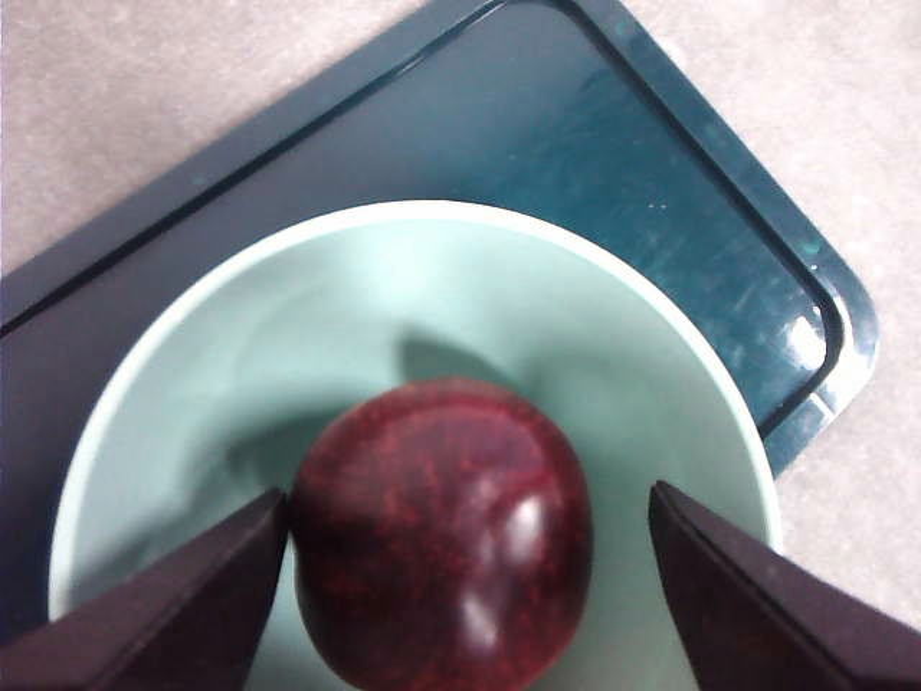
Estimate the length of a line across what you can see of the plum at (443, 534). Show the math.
Actual size ≈ 5.2 cm
Opposite edges: (292, 534), (592, 534)
Apparent size = 592 - 292 = 300 px
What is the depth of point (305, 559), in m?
0.110
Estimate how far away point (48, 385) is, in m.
0.157
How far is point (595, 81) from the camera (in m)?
0.198
